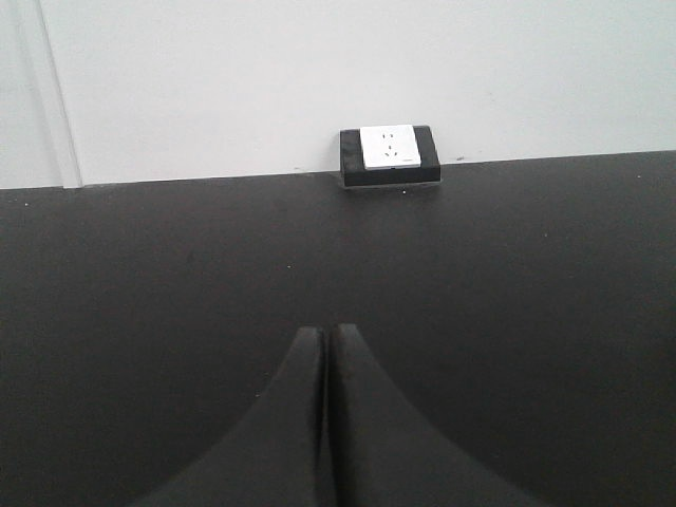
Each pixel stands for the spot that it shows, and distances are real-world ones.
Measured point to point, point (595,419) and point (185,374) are 273 mm apart.
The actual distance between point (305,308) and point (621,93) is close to 696 mm.
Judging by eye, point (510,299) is 462 mm from the camera.
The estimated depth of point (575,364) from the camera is 376 mm.
